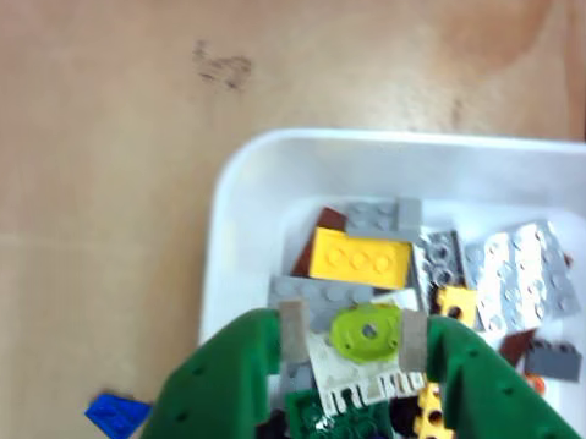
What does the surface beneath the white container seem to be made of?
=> It seems to be made of wood.
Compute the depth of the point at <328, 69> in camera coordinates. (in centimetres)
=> around 21.3cm
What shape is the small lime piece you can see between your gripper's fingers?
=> Round, with a central hole
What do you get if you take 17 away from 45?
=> Twenty-eight
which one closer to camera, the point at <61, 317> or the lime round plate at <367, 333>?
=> the lime round plate at <367, 333>
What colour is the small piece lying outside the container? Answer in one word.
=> Blue
